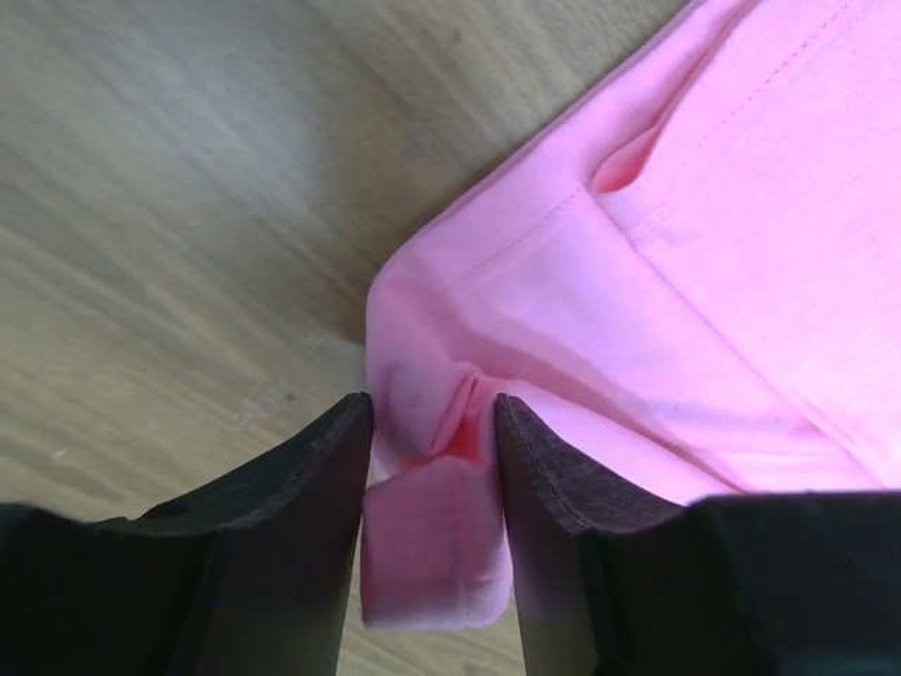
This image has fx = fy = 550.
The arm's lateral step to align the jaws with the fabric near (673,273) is 7.0 cm to the right.
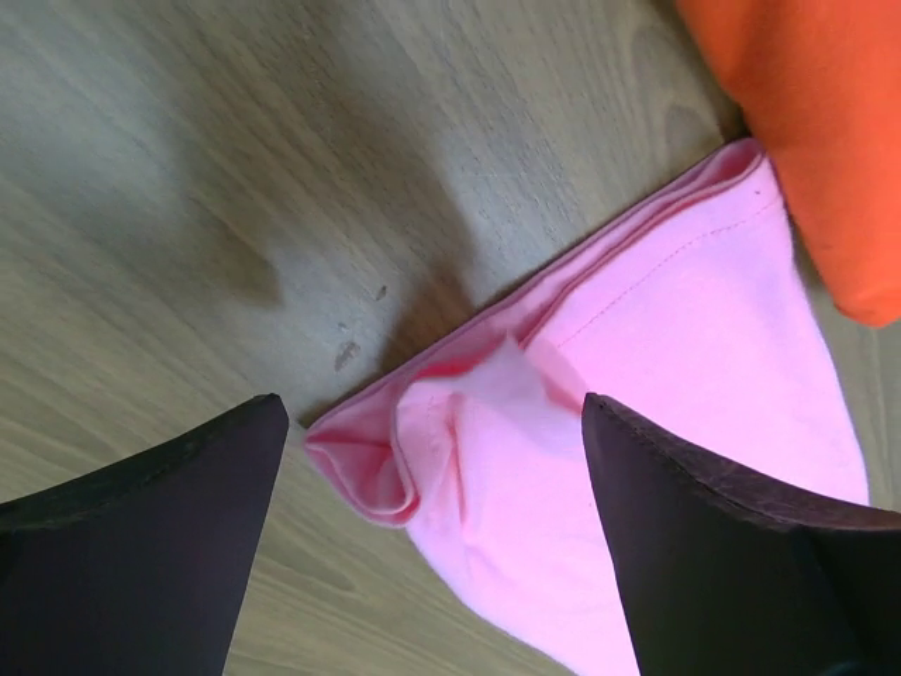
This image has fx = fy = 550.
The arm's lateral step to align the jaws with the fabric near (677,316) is 9.1 cm to the right.
